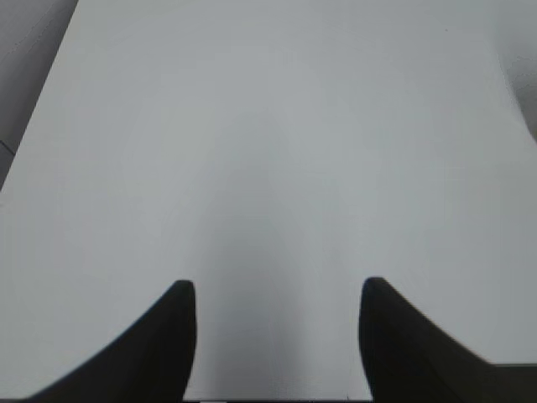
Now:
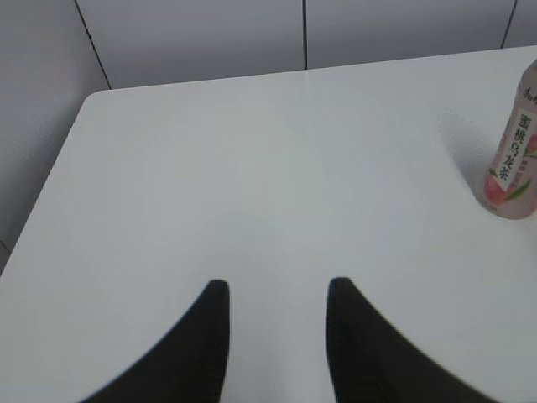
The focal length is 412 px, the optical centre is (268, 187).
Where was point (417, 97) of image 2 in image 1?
[474, 0]
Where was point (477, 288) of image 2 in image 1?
[514, 236]
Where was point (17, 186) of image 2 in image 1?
[15, 84]
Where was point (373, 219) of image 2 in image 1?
[406, 150]
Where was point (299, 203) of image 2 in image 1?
[324, 125]
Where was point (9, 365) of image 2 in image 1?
[15, 281]
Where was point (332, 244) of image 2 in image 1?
[357, 176]
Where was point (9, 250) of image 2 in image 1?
[11, 153]
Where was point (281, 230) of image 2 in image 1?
[302, 156]
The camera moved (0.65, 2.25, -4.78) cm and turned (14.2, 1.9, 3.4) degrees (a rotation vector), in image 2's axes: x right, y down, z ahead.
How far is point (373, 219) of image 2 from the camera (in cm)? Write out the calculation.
In image 1: (406, 150)
Lens distortion: small
Without the rotation = (406, 150) rotated by (-14.2, -1.9, -3.4) degrees = (392, 245)
Parallax in y = 245 - 219 = 26 px
Pixels from centre = 245 - 187 = 58 px
Depth = (focal length × move down - pixels from centre × move ahead) / parallax = (412 × 2.25 - 58 × (-4.78)) / 26 = (927 - (-277.24)) / 26 = 1204.24 / 26 = 46.3 cm
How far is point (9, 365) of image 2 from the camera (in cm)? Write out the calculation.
In image 1: (15, 281)
Lens distortion: small
Without the rotation = (15, 281) rotated by (-14.2, -1.9, -3.4) degrees = (-21, 419)
Parallax in y = 419 - 365 = 54 px
Pixels from centre = 419 - 187 = 232 px
Depth = (focal length × move down - pixels from centre × move ahead) / parallax = (412 × 2.25 - 232 × (-4.78)) / 54 = (927 - (-1108.96)) / 54 = 2035.96 / 54 = 37.7 cm
